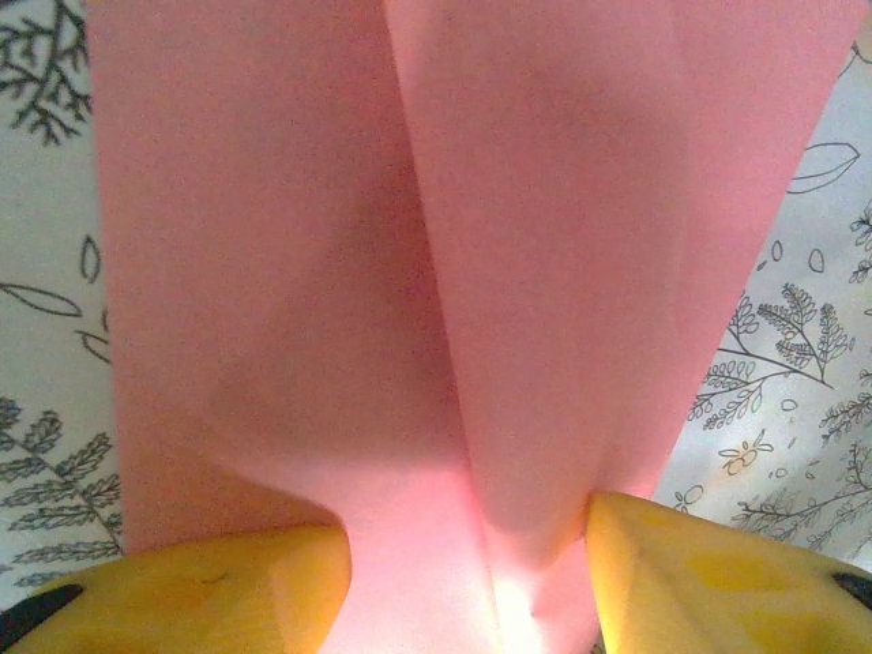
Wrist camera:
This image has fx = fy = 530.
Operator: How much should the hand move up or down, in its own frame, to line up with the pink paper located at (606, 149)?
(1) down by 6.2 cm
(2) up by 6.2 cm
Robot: 2
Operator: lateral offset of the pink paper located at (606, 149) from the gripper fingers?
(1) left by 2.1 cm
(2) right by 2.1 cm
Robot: 2
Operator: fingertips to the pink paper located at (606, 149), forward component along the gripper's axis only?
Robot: 0.8 cm
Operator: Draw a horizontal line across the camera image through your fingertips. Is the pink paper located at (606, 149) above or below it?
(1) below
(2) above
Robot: 2
